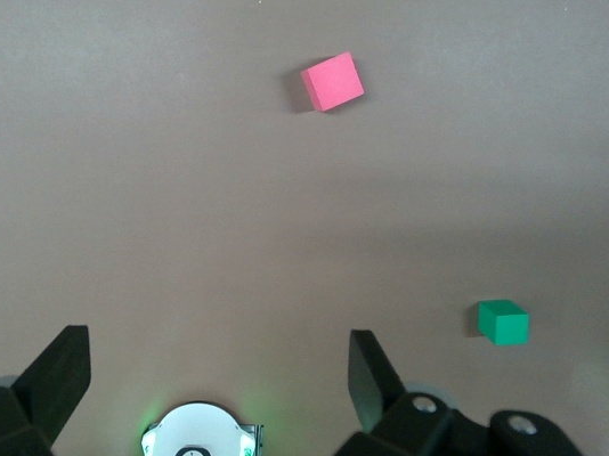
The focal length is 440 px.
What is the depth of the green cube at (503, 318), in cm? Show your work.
Actual size ≈ 6.9 cm
Edge pixels: (503, 300), (503, 344)
Size in pixels = 344 − 300 = 44 px
Distance = focal length × actual size / size in pixels = 440 × 6.9 / 44 = 69.0 cm
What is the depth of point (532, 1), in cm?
61.8
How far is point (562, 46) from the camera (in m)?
0.630
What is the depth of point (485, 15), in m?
0.621
